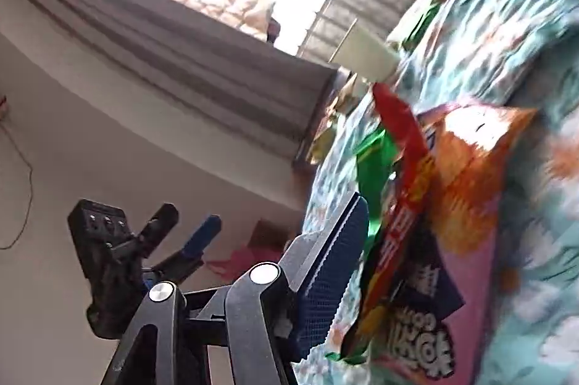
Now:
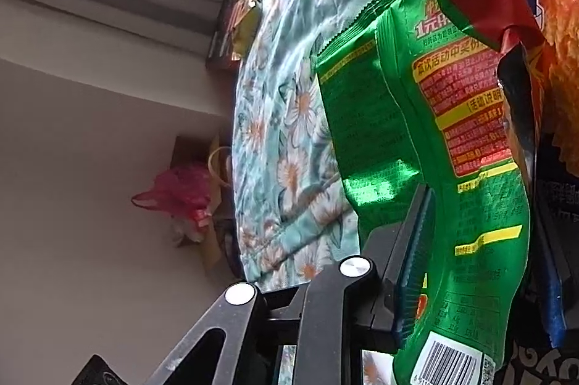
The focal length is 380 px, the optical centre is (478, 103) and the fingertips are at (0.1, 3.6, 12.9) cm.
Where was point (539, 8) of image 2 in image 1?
[435, 144]
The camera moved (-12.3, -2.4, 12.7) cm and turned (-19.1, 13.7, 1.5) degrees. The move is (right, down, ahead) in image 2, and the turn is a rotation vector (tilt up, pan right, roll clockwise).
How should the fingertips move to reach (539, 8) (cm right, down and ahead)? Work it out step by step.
Same point in image 1: (435, 144)
Lens distortion: small
Without the rotation = (435, 144) rotated by (19.1, -13.7, -1.5) degrees = (335, 16)
Shift in x = 335 - 539 = -204 px
Pixels from centre = 335 - 478 = -143 px
Depth = (focal length * move right - pixels from centre * move ahead) / shift = (380 * (-12.3) - (-143) * 12.7) / (-204) = (-4674 - (-1816.1)) / (-204) = -2857.9 / (-204) = 14.0 cm
Right of the camera = (x - centre x) * depth / focal length = (539 - 478) * 14.0 / 380 = 2.2 cm
Down from the camera = (y - centre y) * depth / focal length = (8 - 103) * 14.0 / 380 = -3.5 cm
From the fingertips = (right, down, depth) - fingertips = (2.2, -3.5, 14.0) - (0.1, 3.6, 12.9) = (2.1, -7.1, 1.1) cm
Is that point where the fingertips would close? no
